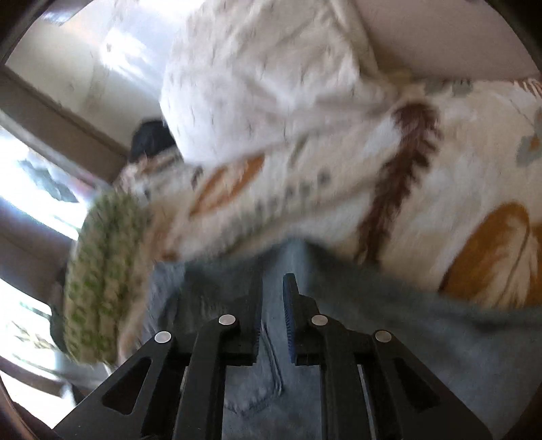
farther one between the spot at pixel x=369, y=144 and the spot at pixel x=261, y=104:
the spot at pixel x=261, y=104
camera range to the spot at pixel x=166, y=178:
46.6 centimeters
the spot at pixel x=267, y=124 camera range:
25.6 centimeters
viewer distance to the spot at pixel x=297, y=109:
22.4 centimeters
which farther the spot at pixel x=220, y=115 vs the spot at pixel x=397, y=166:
the spot at pixel x=220, y=115
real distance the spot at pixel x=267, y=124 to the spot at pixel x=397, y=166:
17.3 centimeters
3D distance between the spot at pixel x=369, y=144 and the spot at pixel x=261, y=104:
14.1 centimeters
